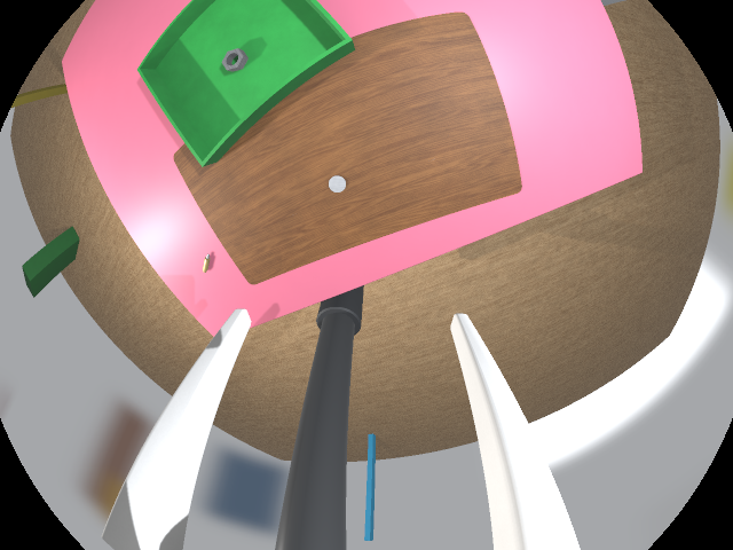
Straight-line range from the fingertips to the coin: 0.277 meters.
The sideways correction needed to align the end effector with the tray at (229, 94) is 0.200 meters left.
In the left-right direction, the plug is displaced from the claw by 0.314 meters left.
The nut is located 0.399 meters from the end effector's fingertips.
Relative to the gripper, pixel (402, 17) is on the right.
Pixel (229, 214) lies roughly 0.366 meters from the fingertips.
